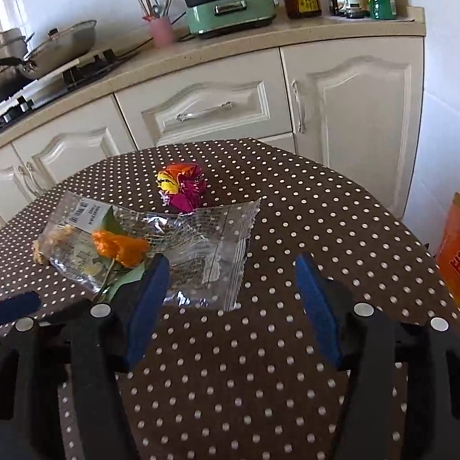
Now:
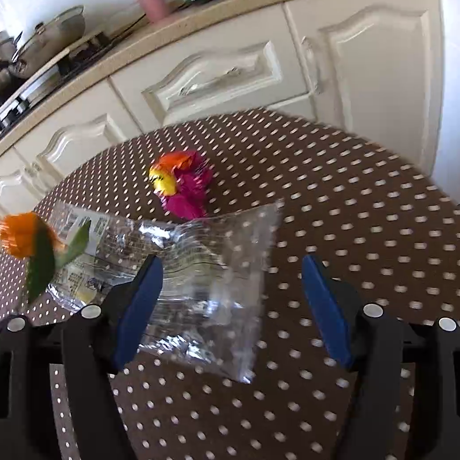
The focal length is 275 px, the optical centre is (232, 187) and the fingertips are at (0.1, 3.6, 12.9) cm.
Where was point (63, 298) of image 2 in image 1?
[70, 271]
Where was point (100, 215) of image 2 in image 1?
[109, 205]
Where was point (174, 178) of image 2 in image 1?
[178, 181]
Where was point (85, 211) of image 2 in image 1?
[95, 201]
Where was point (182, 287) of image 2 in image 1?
[179, 261]
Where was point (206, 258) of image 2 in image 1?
[200, 240]
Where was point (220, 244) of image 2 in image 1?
[213, 232]
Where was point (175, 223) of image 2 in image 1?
[177, 214]
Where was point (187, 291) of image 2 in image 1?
[184, 264]
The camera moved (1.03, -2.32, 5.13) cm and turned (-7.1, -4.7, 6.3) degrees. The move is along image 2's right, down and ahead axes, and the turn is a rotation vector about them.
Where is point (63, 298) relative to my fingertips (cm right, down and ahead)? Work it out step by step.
In image 1: (70, 271)
Lens distortion: too large to triangulate
Depth ≈ 17.1 cm
Right of the camera ≈ -13.2 cm
Down from the camera ≈ 8.6 cm
Offset = (right, down, depth) - fingertips = (-13.2, 8.6, 17.1) - (0.1, 3.6, 12.9) = (-13.3, 5.0, 4.2) cm
Would closing now pinch that exact spot? no
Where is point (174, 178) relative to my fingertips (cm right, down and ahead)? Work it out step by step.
In image 1: (178, 181)
Lens distortion: small
Without the rotation = (178, 181) rotated by (7.1, 4.7, -6.3) degrees = (199, 152)
Disparity in y = 152 - 178 = -26 px
Pixels from centre = 152 - 187 = -35 px
Depth = (focal length * move down - pixels from centre * move ahead) / disparity = (275 * (-2.32) - (-35) * 5.13) / (-26) = (-638 - (-179.55)) / (-26) = -458.45 / (-26) = 17.6 cm
Right of the camera = (x - centre x) * depth / focal length = (174 - 232) * 17.6 / 275 = -3.7 cm
Down from the camera = (y - centre y) * depth / focal length = (178 - 187) * 17.6 / 275 = -0.6 cm
Offset = (right, down, depth) - fingertips = (-3.7, -0.6, 17.6) - (0.1, 3.6, 12.9) = (-3.8, -4.2, 4.7) cm
Would closing now pinch that exact spot? no
